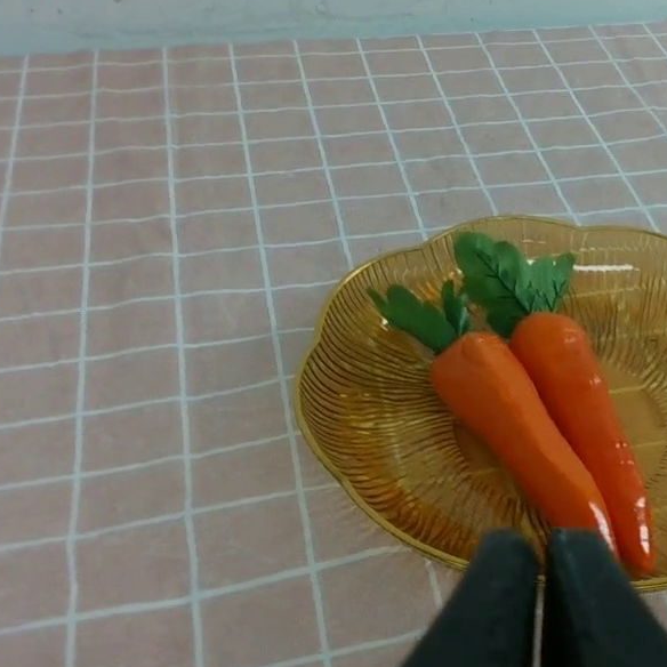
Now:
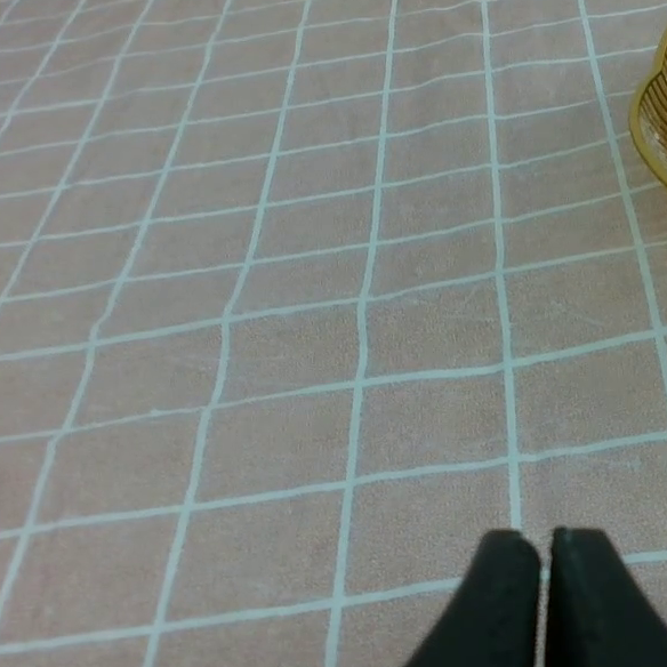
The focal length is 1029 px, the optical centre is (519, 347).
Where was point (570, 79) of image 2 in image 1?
[249, 309]
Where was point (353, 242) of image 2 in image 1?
[59, 473]
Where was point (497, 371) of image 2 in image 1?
[186, 603]
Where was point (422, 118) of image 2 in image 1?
[119, 342]
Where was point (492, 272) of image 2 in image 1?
[182, 512]
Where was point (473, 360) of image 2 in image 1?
[167, 593]
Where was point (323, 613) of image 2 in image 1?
out of view
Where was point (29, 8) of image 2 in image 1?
out of view
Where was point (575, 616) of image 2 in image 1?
on the gripper
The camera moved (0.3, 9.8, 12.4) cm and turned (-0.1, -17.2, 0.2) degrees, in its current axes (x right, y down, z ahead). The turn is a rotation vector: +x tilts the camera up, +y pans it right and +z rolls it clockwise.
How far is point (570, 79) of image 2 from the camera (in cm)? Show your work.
In image 1: (249, 309)
Lens distortion: small
Without the rotation = (249, 309) rotated by (0.1, 17.2, -0.2) degrees = (564, 309)
Shift in y = 309 - 79 = 230 px
Pixels from centre = 309 - 347 = -38 px
Depth = (focal length * move down - pixels from centre * move ahead) / shift = (1029 * 9.8 - (-38) * 12.4) / 230 = (10084.2 - (-471.2)) / 230 = 10555.4 / 230 = 45.9 cm
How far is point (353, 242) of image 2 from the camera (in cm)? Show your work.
In image 1: (59, 473)
Lens distortion: small
Without the rotation = (59, 473) rotated by (0.1, 17.2, -0.2) degrees = (395, 462)
Shift in y = 462 - 242 = 220 px
Pixels from centre = 462 - 347 = 115 px
Depth = (focal length * move down - pixels from centre * move ahead) / shift = (1029 * 9.8 - 115 * 12.4) / 220 = (10084.2 - 1426) / 220 = 8658.2 / 220 = 39.4 cm
